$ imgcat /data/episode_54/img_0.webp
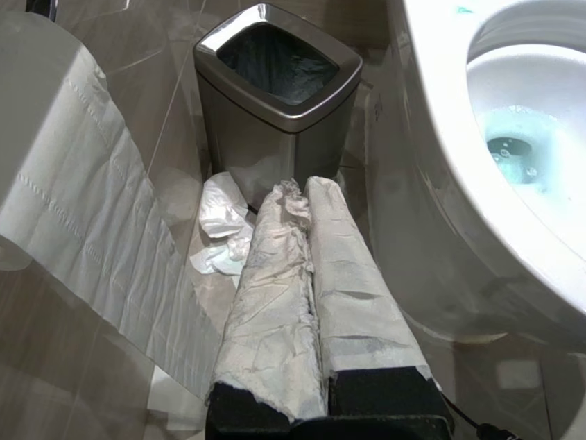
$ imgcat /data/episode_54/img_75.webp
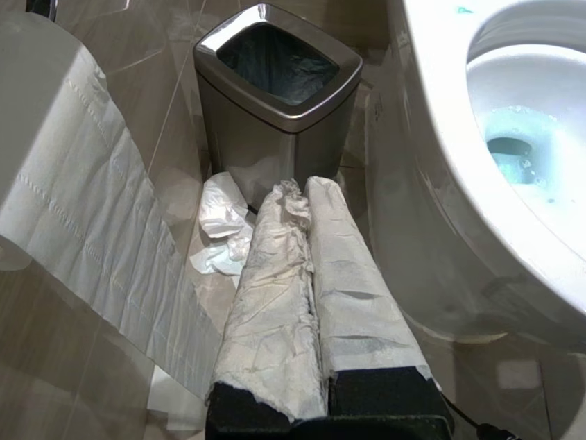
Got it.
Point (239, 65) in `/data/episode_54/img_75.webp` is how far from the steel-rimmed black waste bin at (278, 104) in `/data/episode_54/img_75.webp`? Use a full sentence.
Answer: In the real scene, the steel-rimmed black waste bin at (278, 104) in `/data/episode_54/img_75.webp` and point (239, 65) in `/data/episode_54/img_75.webp` are separated by 15.2 cm, point to point.
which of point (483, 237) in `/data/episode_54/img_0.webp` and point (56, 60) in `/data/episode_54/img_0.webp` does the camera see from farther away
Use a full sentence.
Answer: Out of point (483, 237) in `/data/episode_54/img_0.webp` and point (56, 60) in `/data/episode_54/img_0.webp`, the one further from the camera is point (483, 237) in `/data/episode_54/img_0.webp`.
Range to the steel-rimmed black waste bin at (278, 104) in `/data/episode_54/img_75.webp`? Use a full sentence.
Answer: The steel-rimmed black waste bin at (278, 104) in `/data/episode_54/img_75.webp` lies at roughly 61.5 cm from the camera.
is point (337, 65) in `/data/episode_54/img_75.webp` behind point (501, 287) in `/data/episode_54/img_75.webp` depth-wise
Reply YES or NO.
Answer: YES
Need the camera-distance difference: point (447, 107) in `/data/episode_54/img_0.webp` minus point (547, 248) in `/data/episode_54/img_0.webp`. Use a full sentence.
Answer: The depth offset of point (447, 107) in `/data/episode_54/img_0.webp` relative to point (547, 248) in `/data/episode_54/img_0.webp` is 7.5 cm.
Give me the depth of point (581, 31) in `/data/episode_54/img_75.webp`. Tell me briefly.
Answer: Point (581, 31) in `/data/episode_54/img_75.webp` sits 58.6 cm from the camera.
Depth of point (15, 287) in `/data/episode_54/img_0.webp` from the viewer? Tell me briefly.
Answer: Point (15, 287) in `/data/episode_54/img_0.webp` sits 32.4 cm from the camera.
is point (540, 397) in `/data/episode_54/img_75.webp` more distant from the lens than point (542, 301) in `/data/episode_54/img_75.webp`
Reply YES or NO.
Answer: YES
